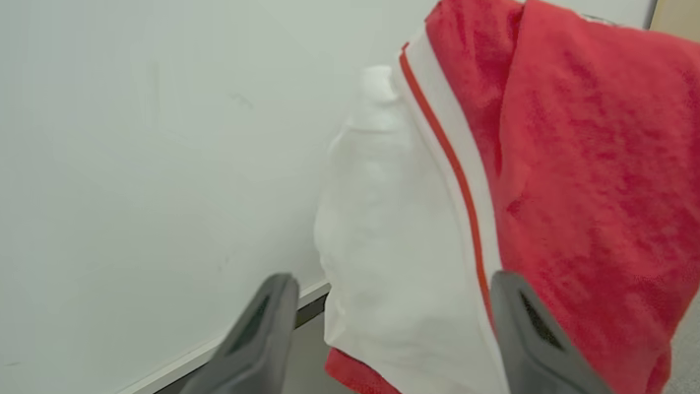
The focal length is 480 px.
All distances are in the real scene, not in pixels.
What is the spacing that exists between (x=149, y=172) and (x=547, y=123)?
22.17 inches

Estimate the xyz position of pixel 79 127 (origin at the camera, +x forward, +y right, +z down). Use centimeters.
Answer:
(56.0, -29.9, -7.6)

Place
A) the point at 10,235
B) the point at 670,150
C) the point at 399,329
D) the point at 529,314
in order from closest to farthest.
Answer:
1. the point at 529,314
2. the point at 670,150
3. the point at 399,329
4. the point at 10,235

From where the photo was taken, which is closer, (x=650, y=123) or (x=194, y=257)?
(x=650, y=123)

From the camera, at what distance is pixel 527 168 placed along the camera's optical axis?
16.4 centimetres

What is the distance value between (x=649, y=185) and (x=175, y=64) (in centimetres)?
56.7

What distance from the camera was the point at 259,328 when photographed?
0.092 m

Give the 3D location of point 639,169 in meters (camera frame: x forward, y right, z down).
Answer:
(0.157, 0.097, -0.009)

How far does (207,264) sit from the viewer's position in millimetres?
731

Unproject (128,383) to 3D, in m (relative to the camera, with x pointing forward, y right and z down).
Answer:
(0.704, -0.327, 0.276)

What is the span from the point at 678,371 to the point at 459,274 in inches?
12.30

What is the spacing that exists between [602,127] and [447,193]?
2.33 inches

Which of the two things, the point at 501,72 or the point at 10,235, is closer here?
the point at 501,72

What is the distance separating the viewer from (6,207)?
0.535m

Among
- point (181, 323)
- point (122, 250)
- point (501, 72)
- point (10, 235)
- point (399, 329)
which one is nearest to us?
point (501, 72)

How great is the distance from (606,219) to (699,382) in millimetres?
315

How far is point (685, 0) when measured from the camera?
1.355 meters

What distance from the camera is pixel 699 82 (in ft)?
0.491

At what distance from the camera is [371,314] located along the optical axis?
0.737ft

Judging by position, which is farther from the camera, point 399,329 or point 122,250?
point 122,250

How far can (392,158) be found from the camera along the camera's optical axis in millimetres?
199

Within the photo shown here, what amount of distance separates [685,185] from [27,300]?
2.180 feet

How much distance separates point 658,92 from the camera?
156 millimetres
